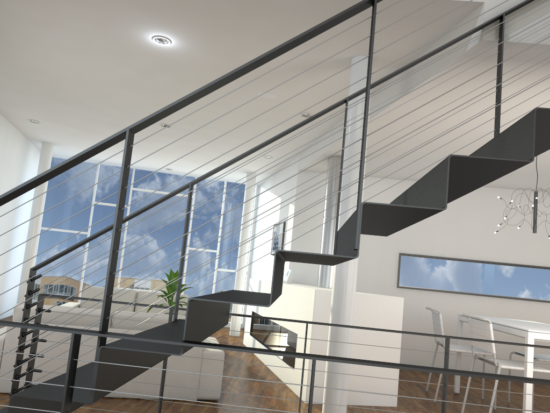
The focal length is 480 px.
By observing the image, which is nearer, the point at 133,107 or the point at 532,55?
the point at 532,55

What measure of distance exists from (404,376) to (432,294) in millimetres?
1049

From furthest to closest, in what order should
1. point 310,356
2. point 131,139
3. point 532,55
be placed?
point 532,55 > point 131,139 > point 310,356

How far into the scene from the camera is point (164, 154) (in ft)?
21.4

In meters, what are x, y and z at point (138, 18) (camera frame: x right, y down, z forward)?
(-0.84, -1.24, 2.94)

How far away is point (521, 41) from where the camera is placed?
94.5 inches

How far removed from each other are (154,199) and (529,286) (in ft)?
18.1

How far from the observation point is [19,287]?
6284mm

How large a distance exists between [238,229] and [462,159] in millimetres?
6714

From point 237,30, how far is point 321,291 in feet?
6.41

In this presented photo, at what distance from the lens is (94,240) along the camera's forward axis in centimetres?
750

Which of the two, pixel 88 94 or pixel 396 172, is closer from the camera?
pixel 88 94

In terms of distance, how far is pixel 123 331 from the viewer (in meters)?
3.25

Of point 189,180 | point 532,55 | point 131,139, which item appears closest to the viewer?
point 131,139

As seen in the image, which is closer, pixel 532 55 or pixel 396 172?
pixel 532 55

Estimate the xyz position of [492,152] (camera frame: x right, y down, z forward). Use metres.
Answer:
(0.79, -0.24, 1.73)

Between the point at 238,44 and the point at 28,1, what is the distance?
1.29m

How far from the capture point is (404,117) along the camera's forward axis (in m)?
3.61

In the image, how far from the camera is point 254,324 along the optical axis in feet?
18.9

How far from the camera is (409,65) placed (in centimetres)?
238

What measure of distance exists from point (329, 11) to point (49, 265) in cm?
628

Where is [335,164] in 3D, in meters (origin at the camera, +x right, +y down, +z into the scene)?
(0.63, -0.56, 4.90)

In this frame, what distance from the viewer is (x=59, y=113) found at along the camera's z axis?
5.09 metres
